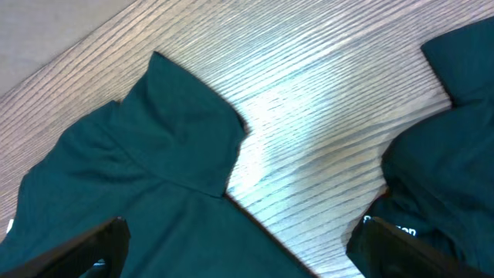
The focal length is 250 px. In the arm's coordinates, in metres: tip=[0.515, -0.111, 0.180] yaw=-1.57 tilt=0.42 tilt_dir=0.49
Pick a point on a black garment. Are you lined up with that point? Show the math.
Black garment: pixel (436, 203)
Going straight down, the gripper lands at: (280, 160)
Error right in the image ≈ 0.146 m
Error up in the image ≈ -0.033 m
Image right, in the arm's axes = (cos(yaw), sin(yaw)) = (cos(-1.57), sin(-1.57)) = (0.001, -1.000)
Image up, in the arm's axes = (-sin(yaw), cos(yaw)) = (1.000, 0.001)
Move = error right × image right + error up × image up = 0.146 × (0.001, -1.000) + (-0.033) × (1.000, 0.001) = (-0.033, -0.146) m
Goal = tip + move = (0.515, -0.111) + (-0.033, -0.146) = (0.482, -0.257) m
Length of the move = √((-0.033)² + (-0.146)²) = 0.150 m
Lined up (within 0.02 m)? 0.150 ≥ 0.02, so no
